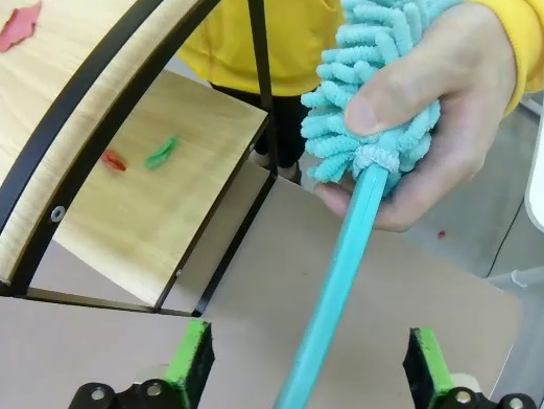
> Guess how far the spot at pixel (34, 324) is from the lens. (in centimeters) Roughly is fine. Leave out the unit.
54
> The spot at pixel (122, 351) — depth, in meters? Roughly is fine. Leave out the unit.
0.51
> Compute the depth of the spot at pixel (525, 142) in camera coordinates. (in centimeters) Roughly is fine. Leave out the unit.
121
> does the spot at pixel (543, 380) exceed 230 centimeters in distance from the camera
No
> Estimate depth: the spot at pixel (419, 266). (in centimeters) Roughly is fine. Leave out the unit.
52
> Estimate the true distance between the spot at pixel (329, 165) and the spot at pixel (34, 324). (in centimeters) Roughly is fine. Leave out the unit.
60
